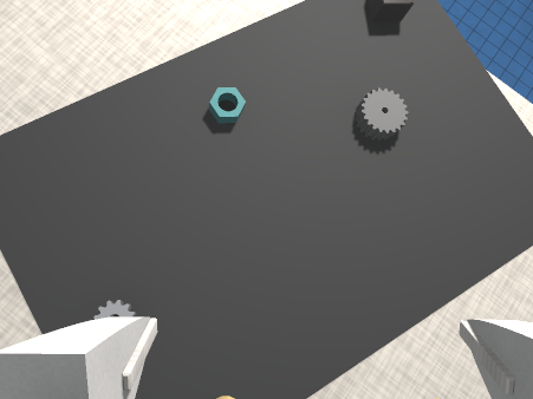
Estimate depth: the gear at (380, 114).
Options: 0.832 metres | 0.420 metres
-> 0.420 metres
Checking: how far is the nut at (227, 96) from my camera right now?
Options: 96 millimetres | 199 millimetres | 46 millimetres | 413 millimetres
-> 413 millimetres
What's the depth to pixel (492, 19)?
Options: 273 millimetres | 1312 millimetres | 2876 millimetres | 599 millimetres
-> 1312 millimetres
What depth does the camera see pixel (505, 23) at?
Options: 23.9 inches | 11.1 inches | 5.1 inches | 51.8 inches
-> 51.8 inches
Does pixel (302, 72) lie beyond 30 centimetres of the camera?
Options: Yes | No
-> Yes
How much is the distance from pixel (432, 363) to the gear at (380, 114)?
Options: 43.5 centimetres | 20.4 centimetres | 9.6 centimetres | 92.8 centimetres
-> 20.4 centimetres
